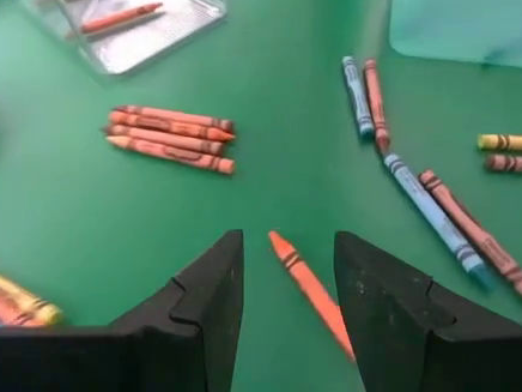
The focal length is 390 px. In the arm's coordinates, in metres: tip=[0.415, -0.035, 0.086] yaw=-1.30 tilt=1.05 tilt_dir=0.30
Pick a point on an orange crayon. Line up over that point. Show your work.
Orange crayon: pixel (310, 287)
Spot straight below the gripper: (288, 347)
Gap right in the picture ≈ 0.011 m
Gap up in the picture ≈ 0.025 m
Picture right, in the arm's axes = (cos(yaw), sin(yaw)) = (cos(-1.30), sin(-1.30)) = (0.267, -0.964)
Picture up, in the arm's axes = (-sin(yaw), cos(yaw)) = (0.964, 0.267)
Move = gap right · picture right + gap up · picture up = 0.011 · (0.267, -0.964) + 0.025 · (0.964, 0.267) = (0.027, -0.004) m
New position = tip + move = (0.415, -0.035) + (0.027, -0.004) = (0.442, -0.039) m
Length of the move = √(0.027² + (-0.004)²) = 0.027 m
Already lined up (within 0.02 m)? 0.027 ≥ 0.02, so no
